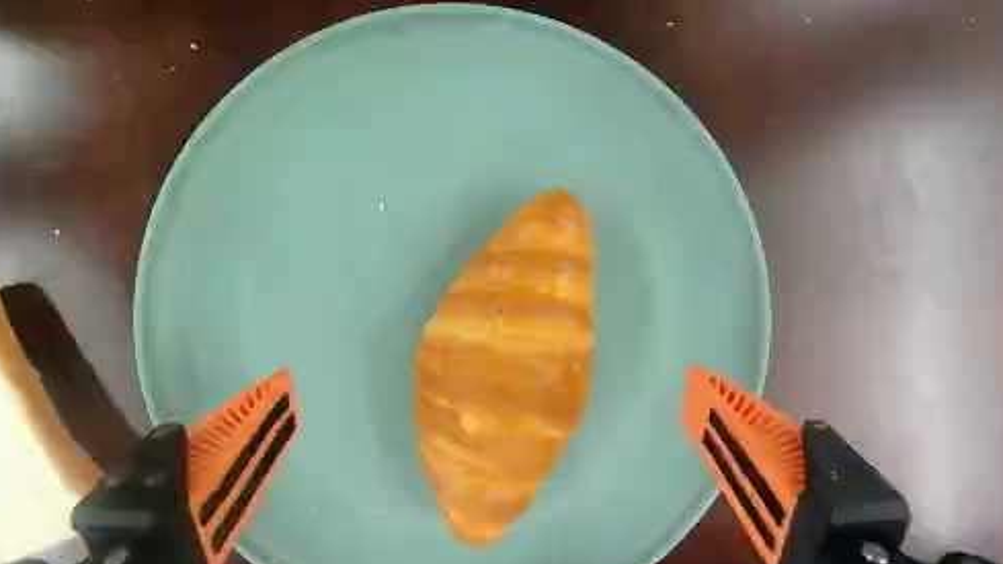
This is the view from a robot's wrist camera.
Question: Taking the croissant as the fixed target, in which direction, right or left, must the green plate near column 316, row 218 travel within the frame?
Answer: Right

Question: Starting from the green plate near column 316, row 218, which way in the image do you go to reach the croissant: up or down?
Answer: Down

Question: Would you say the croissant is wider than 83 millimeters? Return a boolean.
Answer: False

